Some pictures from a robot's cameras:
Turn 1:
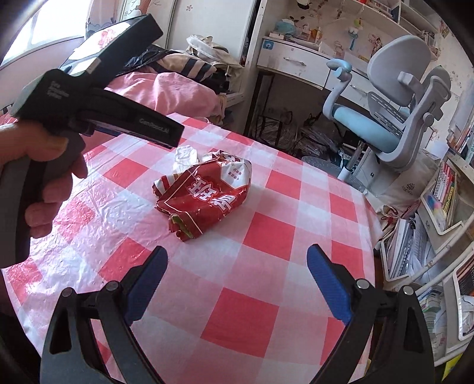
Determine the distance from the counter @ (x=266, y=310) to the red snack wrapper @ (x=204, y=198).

0.142 m

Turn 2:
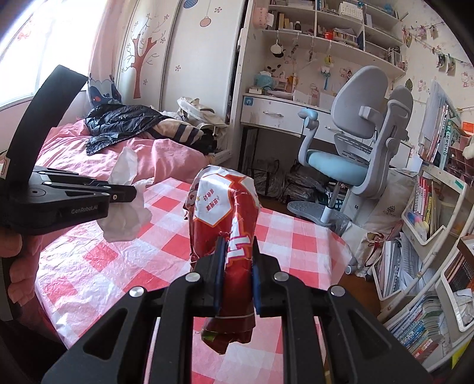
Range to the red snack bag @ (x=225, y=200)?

0.118 m

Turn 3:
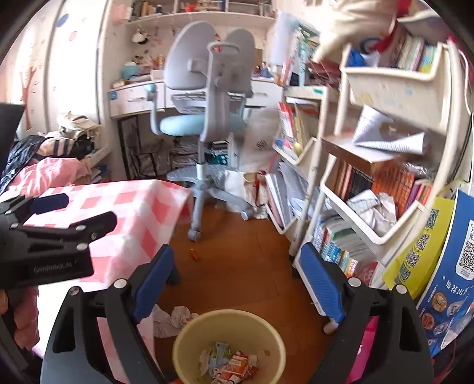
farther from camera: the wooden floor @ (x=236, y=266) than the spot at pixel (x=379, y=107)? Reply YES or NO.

YES

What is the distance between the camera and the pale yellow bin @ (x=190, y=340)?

0.297 m

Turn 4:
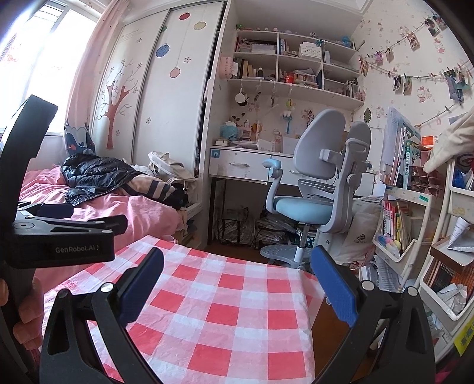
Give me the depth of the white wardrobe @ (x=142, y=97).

1.189 m

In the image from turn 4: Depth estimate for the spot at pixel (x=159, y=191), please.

0.821 m

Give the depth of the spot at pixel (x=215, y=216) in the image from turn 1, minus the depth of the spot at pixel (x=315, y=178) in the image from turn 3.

-0.379 m

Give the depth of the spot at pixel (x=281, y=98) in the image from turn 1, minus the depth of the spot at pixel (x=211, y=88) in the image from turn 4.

0.317 m

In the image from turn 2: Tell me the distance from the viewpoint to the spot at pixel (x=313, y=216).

0.947 m

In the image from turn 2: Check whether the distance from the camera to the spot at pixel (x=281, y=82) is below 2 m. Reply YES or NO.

YES

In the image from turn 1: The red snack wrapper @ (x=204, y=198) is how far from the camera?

0.215 m

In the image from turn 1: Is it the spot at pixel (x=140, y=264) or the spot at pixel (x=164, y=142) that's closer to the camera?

the spot at pixel (x=164, y=142)

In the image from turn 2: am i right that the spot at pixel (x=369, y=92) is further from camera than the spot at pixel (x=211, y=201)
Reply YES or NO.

YES

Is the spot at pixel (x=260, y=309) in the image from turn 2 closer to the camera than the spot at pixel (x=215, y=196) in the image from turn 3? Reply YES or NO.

YES

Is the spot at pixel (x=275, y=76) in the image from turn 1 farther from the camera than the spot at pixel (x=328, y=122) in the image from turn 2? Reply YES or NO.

YES

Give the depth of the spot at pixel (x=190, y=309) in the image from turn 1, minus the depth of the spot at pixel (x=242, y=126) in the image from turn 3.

-0.643 m

